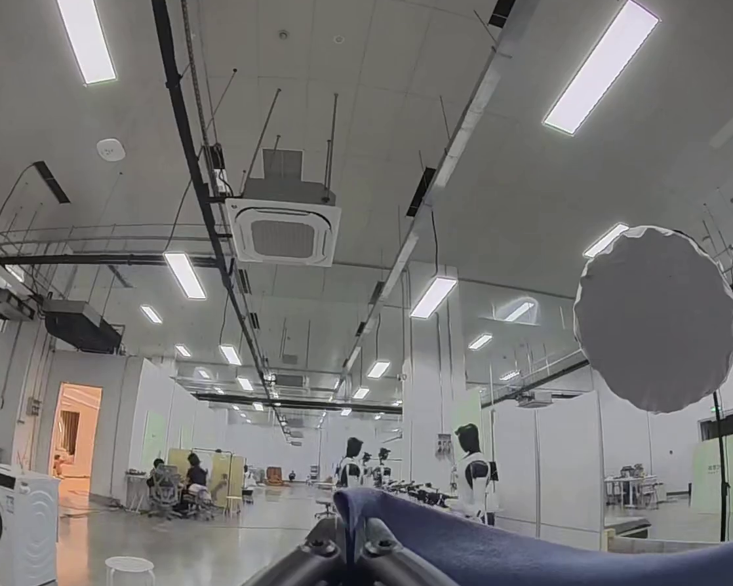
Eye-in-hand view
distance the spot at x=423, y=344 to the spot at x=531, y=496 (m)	4.09
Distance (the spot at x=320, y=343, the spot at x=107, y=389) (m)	5.37
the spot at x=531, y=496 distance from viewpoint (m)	3.38
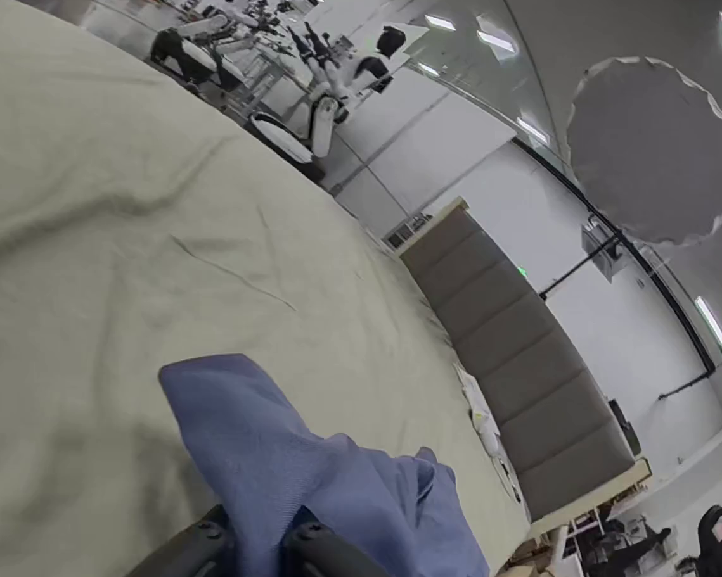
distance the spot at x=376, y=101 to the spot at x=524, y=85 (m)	6.02
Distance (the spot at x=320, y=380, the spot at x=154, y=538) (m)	0.24
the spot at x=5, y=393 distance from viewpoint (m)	0.10
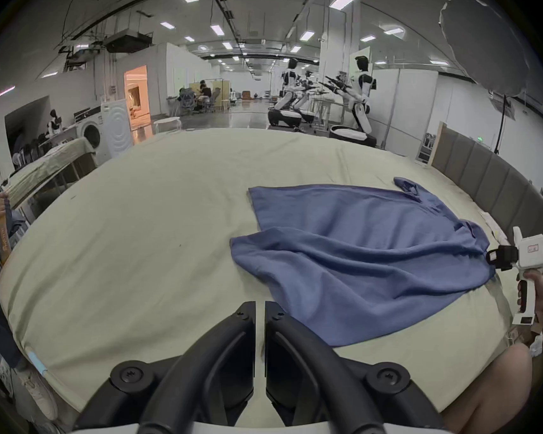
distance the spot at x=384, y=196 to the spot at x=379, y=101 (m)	4.09
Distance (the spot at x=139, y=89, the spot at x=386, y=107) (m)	8.24
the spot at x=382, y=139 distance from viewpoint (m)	3.08
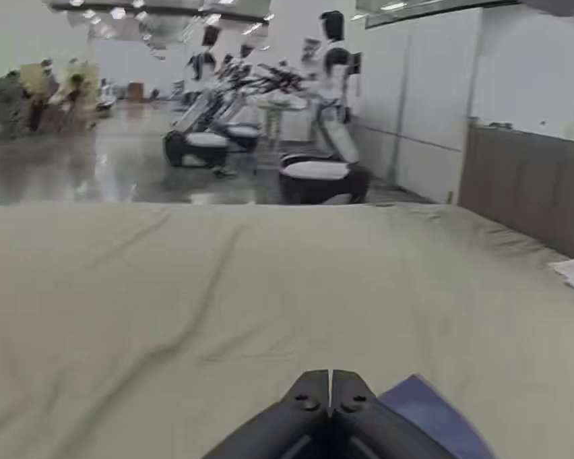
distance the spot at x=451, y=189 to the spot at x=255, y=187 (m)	1.94
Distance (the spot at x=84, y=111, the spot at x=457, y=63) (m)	6.85
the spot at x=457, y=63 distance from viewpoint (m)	2.95
